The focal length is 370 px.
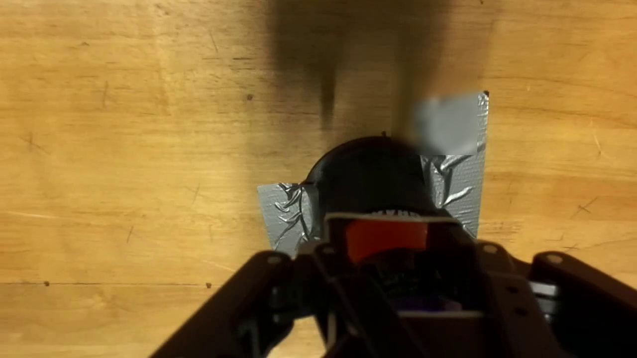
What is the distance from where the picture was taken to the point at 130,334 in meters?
0.344

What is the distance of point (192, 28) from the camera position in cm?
21.7

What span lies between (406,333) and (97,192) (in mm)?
266

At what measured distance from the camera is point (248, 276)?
0.109m

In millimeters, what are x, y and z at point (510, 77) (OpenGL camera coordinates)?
(123, 67, -237)

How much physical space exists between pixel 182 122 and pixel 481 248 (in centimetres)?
20.0

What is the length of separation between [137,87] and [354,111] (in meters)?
0.141

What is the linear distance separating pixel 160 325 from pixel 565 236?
1.193ft

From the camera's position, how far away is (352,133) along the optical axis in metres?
0.252

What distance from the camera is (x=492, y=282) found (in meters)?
0.100

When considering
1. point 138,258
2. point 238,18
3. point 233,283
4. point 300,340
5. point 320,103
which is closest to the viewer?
point 233,283

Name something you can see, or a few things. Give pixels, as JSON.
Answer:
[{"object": "pale band", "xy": [358, 216]}]

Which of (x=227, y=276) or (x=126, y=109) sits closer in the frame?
(x=126, y=109)

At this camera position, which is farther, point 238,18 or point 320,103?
point 320,103

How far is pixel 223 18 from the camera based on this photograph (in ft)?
0.704

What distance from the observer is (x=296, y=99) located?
0.240m

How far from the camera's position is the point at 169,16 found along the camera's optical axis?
21.3 centimetres

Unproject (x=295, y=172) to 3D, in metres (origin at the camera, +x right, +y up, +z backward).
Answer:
(-0.019, 0.006, -0.266)
